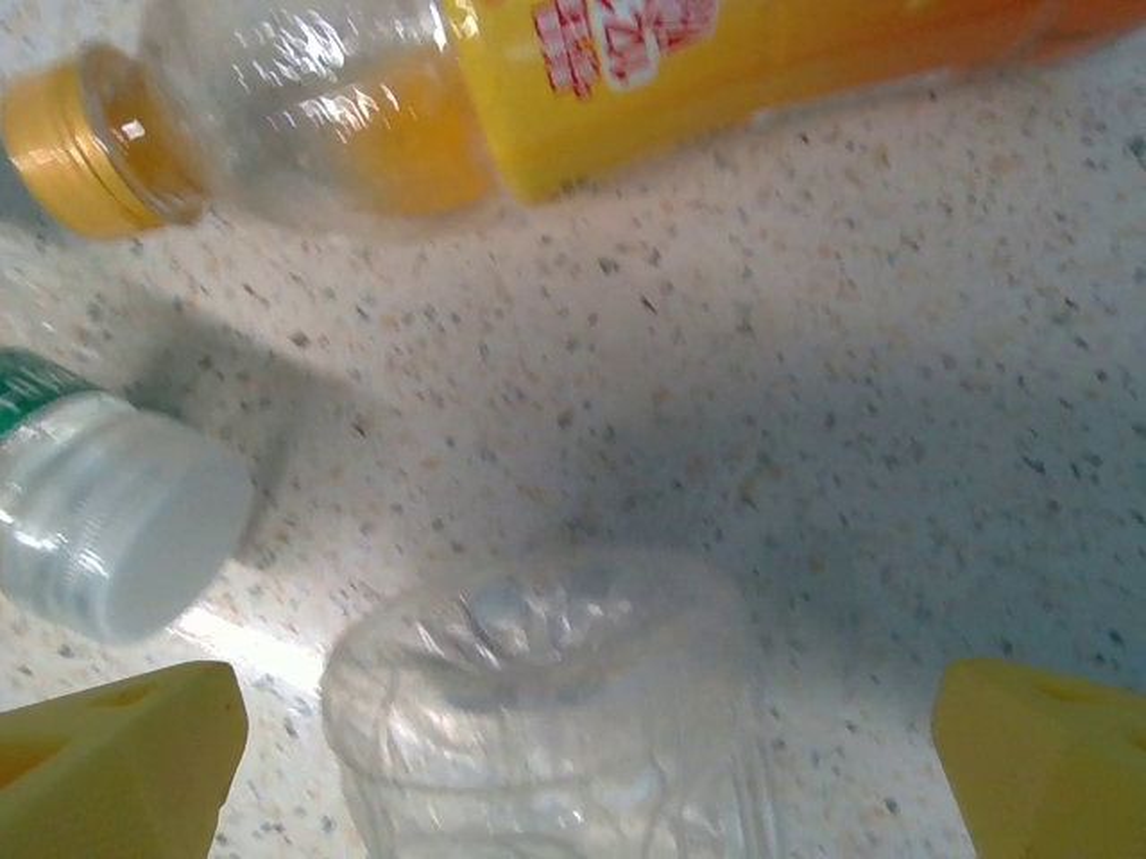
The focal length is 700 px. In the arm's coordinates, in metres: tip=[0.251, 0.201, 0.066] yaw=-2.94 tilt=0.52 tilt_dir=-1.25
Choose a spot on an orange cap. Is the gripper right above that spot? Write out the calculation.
Orange cap: pixel (61, 160)
Going straight down, the gripper lands at: (603, 615)
Offset right in the image ≈ -0.086 m
Offset up in the image ≈ 0.082 m
Image right, in the arm's axes = (cos(yaw), sin(yaw)) = (cos(-2.94), sin(-2.94)) = (-0.980, -0.200)
Image up, in the arm's axes = (-sin(yaw), cos(yaw)) = (0.200, -0.980)
Move = offset right * image right + offset up * image up = -0.086 * (-0.980, -0.200) + 0.082 * (0.200, -0.980) = (0.101, -0.063) m
Goal = tip + move = (0.251, 0.201) + (0.101, -0.063) = (0.352, 0.138) m
Distance to move = sqrt(0.101^2 + (-0.063)^2) = 0.119 m
Lined up (within 0.02 m)? 0.119 >= 0.02, so no
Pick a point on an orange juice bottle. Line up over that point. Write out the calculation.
Orange juice bottle: pixel (324, 115)
Going straight down, the gripper lands at: (603, 615)
Offset right in the image ≈ -0.041 m
Offset up in the image ≈ 0.086 m
Image right, in the arm's axes = (cos(yaw), sin(yaw)) = (cos(-2.94), sin(-2.94)) = (-0.980, -0.200)
Image up, in the arm's axes = (-sin(yaw), cos(yaw)) = (0.200, -0.980)
Move = offset right * image right + offset up * image up = -0.041 * (-0.980, -0.200) + 0.086 * (0.200, -0.980) = (0.057, -0.076) m
Goal = tip + move = (0.251, 0.201) + (0.057, -0.076) = (0.308, 0.125) m
Distance to move = sqrt(0.057^2 + (-0.076)^2) = 0.095 m
Lined up to begin with (within 0.02 m)? 0.095 >= 0.02, so no
